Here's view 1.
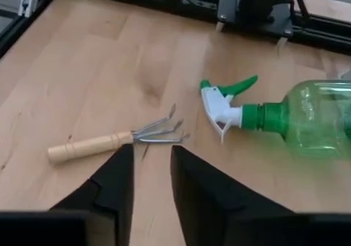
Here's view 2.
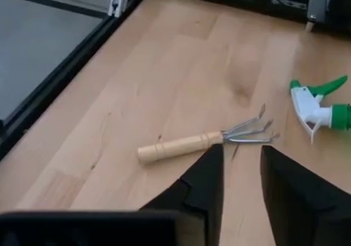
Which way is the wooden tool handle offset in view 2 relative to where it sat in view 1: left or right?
right
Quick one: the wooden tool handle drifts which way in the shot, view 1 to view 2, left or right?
right
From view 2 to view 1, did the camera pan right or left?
right
